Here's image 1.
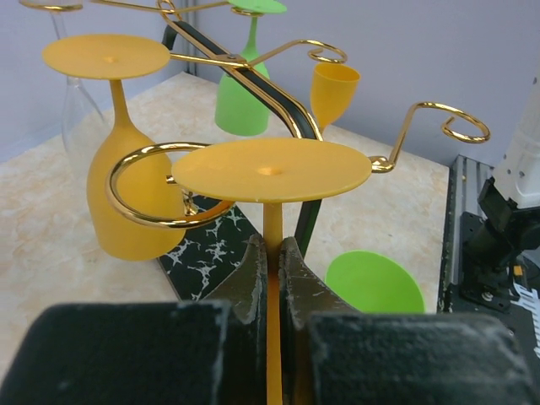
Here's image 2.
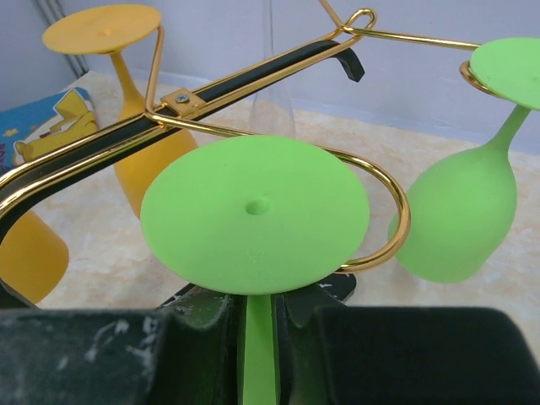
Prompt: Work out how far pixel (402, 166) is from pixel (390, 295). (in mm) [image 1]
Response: 460 mm

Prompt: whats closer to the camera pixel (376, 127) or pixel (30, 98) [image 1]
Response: Pixel (30, 98)

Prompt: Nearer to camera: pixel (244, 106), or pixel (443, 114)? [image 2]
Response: Pixel (443, 114)

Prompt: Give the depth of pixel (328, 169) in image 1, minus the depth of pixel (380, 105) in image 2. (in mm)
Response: -477 mm

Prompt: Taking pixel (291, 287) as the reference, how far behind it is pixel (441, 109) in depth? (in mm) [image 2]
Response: 466 mm

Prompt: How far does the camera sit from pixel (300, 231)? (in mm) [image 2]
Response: 102 mm

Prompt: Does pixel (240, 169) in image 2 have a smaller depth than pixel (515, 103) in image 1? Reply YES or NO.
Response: YES

